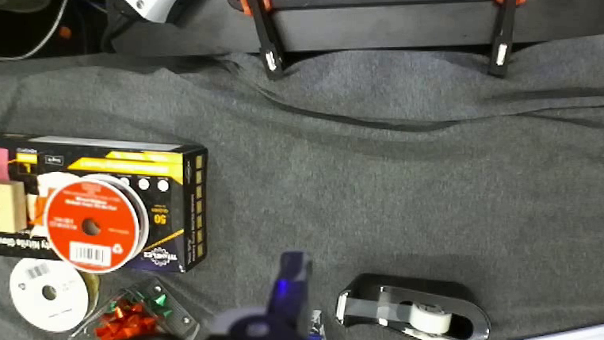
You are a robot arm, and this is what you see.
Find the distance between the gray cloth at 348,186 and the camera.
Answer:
The gray cloth at 348,186 sits about 0.647 m away.
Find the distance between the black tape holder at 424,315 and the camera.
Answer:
The black tape holder at 424,315 sits about 0.588 m away.
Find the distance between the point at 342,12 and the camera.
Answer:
The point at 342,12 sits about 0.615 m away.
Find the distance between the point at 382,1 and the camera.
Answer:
The point at 382,1 sits about 0.602 m away.
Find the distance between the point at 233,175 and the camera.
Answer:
The point at 233,175 sits about 0.674 m away.
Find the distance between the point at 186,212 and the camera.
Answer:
The point at 186,212 sits about 0.638 m away.
